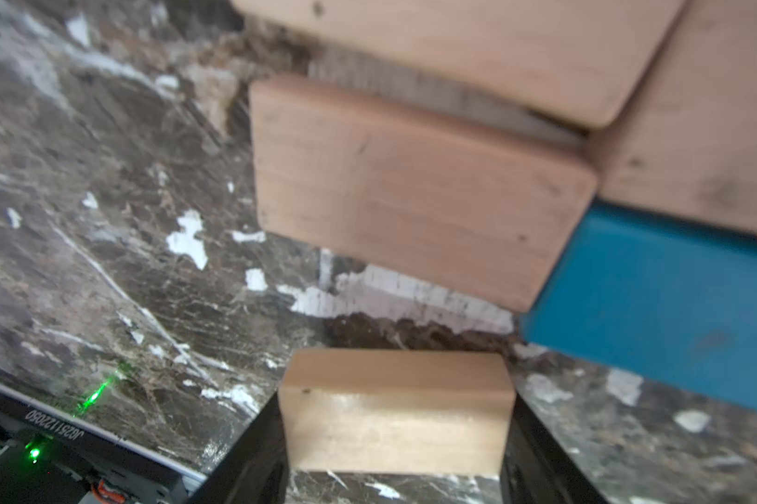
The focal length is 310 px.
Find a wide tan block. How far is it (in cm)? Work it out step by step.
Location: (379, 410)
Edges: (281, 408), (511, 415)
Span in the image = sqrt((511 - 281)**2 + (415 - 408)**2) = 230 px
Actual span ~ 5.9 cm
Distance from the camera = focal length * actual span / span in the image = 310 * 5.9 / 230 = 8.0 cm
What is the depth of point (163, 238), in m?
0.10
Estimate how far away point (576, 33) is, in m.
0.04
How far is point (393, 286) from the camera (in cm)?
9.0
